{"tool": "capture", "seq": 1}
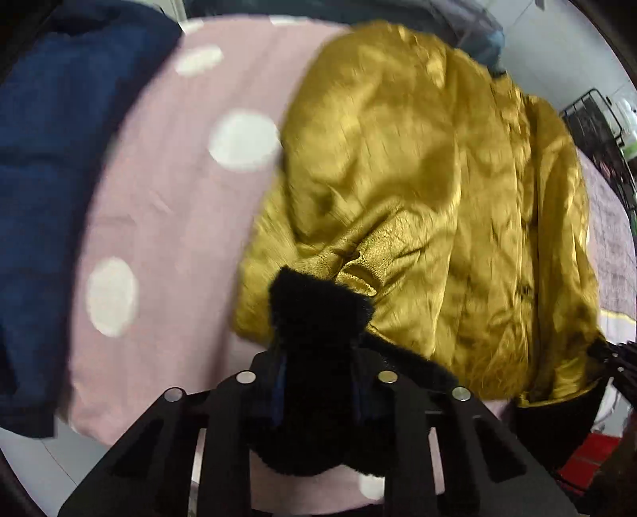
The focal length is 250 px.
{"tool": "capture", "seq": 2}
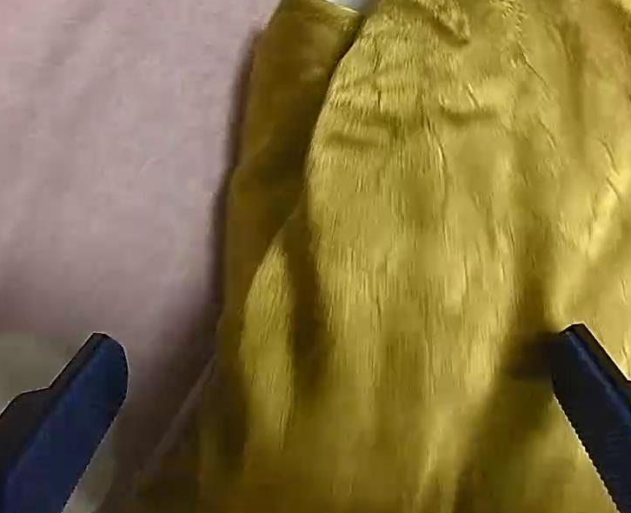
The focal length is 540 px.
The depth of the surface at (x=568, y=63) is 121 millimetres.
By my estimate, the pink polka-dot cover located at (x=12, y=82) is 135 millimetres from the camera.
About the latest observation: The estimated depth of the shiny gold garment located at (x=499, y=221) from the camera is 117 millimetres.
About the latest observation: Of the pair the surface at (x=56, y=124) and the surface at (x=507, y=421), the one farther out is the surface at (x=56, y=124).
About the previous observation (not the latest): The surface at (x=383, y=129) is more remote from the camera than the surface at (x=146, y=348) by 52 millimetres.
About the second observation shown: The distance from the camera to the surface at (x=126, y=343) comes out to 148 millimetres.
